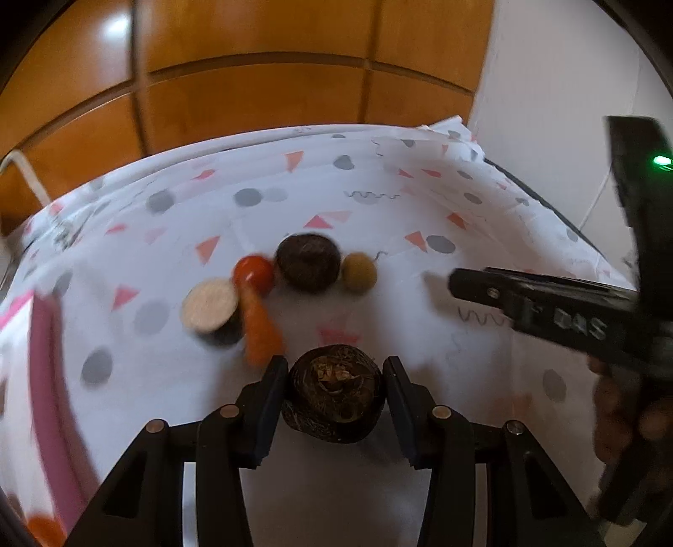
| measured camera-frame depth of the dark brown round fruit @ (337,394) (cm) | 9.8 |
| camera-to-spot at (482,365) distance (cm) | 15.1 |
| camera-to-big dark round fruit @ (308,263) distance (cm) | 16.1 |
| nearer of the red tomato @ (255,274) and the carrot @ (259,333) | carrot |
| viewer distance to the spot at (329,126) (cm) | 39.5 |
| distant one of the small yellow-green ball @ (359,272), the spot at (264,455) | small yellow-green ball @ (359,272) |
